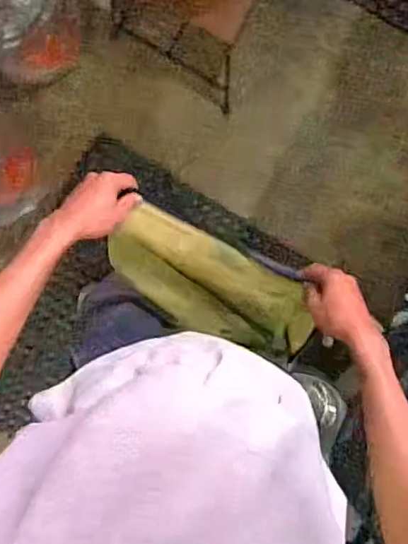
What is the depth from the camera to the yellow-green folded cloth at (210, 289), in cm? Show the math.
Opposite edges: (108, 234), (306, 341)
Actual span across the line of sight: about 34.5 cm
Span in pixels = sqrt((306 - 108)^2 + (341 - 234)^2) = 225 px
Focal length: about 550 px
Distance = focal length * actual span / span in pixels = 550 * 34.5 / 225 = 84.3 cm
